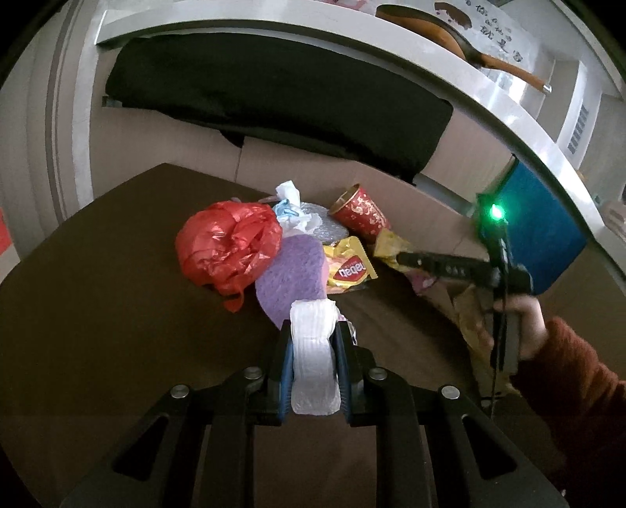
Input: Give me the direct distance from the spot at (215,88) to the purple sponge at (292,278). Measure in m. Just the number.
Output: 0.325
Input: Distance, the red paper cup at (362,213) to the spot at (392,181)? Measure in m. Just the number.
Output: 0.090
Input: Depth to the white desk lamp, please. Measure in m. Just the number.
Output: Not visible.
Input: Point to a black cloth.
Output: (274,98)
Input: What is the direct line distance between the spot at (328,463) and the spot at (160,361)? Measure in m. Just the number.
Output: 0.148
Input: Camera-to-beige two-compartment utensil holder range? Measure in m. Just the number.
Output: No beige two-compartment utensil holder in view.
Input: How far apart are the spot at (319,97) and the spot at (352,252) in real space, point to point? Measure in m. Just the number.
Output: 0.229
